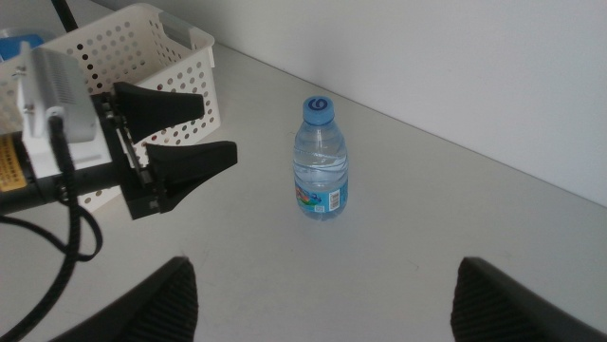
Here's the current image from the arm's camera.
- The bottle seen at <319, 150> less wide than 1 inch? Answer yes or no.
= no
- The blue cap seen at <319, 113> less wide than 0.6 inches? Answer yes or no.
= no
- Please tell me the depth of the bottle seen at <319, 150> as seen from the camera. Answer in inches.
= 18.2
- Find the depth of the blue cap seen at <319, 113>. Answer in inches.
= 17.2
